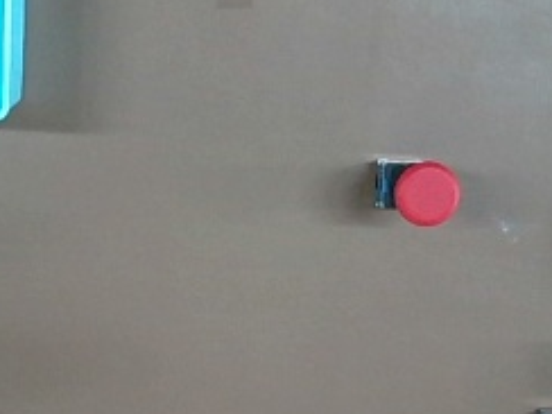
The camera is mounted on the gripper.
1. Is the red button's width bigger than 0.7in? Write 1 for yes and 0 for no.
1
